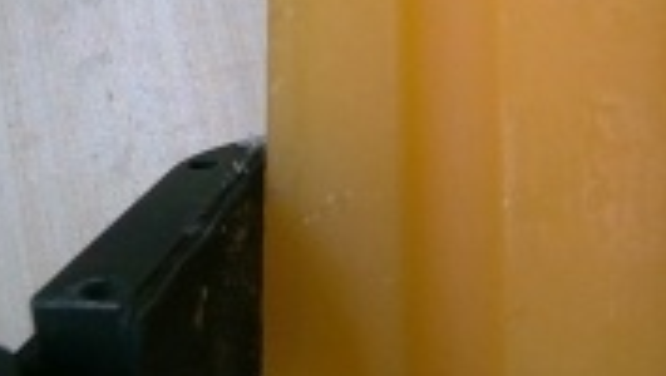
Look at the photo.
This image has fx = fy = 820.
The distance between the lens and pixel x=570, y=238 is 8.0 cm.
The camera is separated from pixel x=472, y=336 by 8.2 cm.
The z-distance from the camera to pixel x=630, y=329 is 7.8 cm.
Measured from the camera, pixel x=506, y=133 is 8.1 cm away.
